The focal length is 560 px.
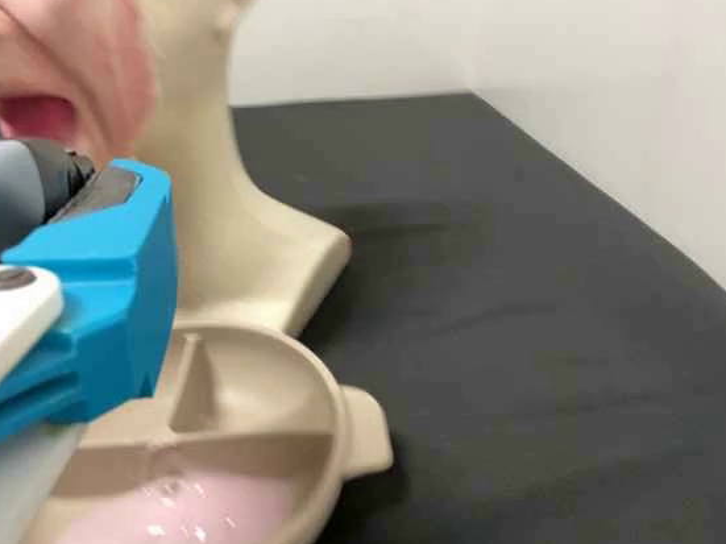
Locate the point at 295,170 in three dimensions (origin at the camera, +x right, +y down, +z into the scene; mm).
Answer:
(-79, -119, 661)

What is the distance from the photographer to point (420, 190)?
0.61m

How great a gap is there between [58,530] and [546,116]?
64.0 centimetres

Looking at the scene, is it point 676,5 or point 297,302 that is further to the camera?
point 676,5

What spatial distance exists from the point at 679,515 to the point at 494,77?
2.233ft

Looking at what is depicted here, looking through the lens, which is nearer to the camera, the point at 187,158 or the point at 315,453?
the point at 315,453

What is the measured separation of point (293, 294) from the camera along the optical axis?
36.6 cm

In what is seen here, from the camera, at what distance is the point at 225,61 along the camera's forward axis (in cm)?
34.0

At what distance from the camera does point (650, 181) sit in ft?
1.71

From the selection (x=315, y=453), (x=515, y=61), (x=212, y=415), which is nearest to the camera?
(x=315, y=453)

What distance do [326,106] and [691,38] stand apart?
0.52m

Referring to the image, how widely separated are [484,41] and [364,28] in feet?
0.59

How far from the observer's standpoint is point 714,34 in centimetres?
43.3

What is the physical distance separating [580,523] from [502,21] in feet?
2.28

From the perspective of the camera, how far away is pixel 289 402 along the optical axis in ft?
0.99

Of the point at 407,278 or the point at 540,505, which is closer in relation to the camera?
the point at 540,505

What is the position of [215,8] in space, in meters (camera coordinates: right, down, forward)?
(-0.081, -0.144, 0.313)

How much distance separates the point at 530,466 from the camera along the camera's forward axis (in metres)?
0.31

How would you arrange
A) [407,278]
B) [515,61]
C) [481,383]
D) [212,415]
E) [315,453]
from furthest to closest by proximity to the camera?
[515,61]
[407,278]
[481,383]
[212,415]
[315,453]

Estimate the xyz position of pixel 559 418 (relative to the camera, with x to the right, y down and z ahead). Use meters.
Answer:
(0.115, 0.086, 0.334)

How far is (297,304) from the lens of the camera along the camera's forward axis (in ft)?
1.21

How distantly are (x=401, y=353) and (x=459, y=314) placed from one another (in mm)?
63

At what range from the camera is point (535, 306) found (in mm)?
428
